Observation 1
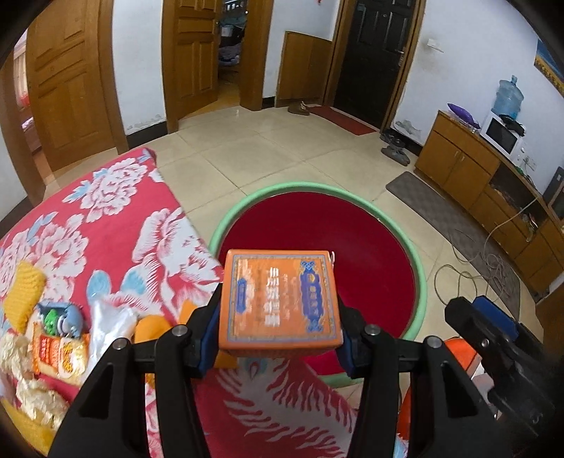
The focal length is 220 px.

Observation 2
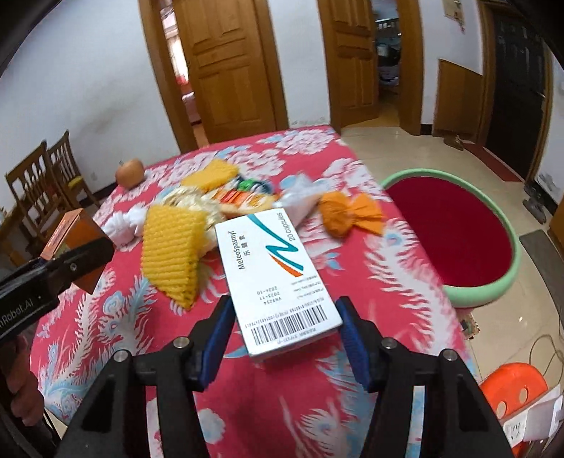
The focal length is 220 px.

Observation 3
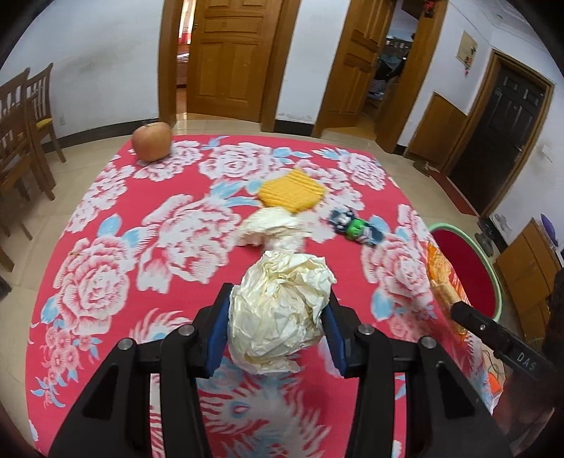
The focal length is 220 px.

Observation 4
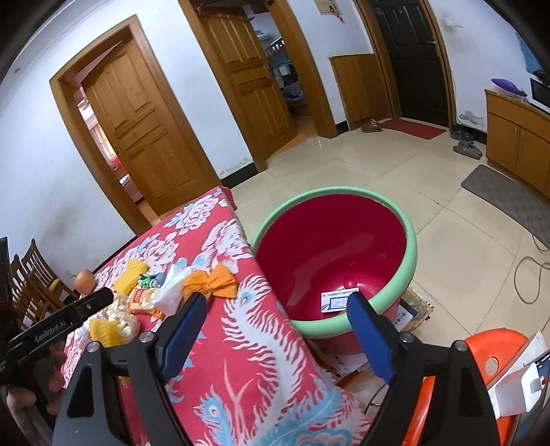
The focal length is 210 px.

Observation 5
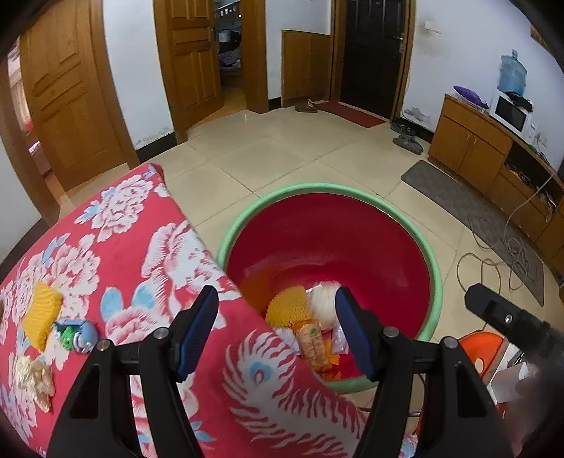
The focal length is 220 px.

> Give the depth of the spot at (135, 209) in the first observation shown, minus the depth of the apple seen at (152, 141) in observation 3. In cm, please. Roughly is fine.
-6
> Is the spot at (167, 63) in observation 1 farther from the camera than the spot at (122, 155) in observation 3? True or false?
true
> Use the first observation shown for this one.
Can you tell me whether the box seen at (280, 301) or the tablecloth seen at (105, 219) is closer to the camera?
box
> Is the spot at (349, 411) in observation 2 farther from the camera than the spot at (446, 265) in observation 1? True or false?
false
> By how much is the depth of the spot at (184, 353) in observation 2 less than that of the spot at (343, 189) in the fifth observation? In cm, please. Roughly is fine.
21
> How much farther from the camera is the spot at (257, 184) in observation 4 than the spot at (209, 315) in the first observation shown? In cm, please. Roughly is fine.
168
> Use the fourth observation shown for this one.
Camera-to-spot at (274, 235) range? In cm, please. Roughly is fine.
36
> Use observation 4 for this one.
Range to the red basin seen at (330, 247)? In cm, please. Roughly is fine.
42
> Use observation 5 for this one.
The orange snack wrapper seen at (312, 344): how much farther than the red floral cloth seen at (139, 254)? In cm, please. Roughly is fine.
13
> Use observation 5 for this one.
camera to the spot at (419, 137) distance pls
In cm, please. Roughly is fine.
175
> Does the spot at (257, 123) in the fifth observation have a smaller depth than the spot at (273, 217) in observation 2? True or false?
false
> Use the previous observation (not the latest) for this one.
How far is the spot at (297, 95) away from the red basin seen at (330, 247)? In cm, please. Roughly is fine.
374
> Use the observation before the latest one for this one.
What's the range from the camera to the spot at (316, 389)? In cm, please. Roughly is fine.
13
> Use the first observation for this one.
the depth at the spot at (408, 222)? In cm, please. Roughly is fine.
109
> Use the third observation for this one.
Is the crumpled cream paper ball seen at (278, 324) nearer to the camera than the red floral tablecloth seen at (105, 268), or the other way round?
crumpled cream paper ball
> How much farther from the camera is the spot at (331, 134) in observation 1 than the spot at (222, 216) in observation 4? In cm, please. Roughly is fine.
135
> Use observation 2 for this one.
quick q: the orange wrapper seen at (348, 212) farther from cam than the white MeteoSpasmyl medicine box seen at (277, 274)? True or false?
true
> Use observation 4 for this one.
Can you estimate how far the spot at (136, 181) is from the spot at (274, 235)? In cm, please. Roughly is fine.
221
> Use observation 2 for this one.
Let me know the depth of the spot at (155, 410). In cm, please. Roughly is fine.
10
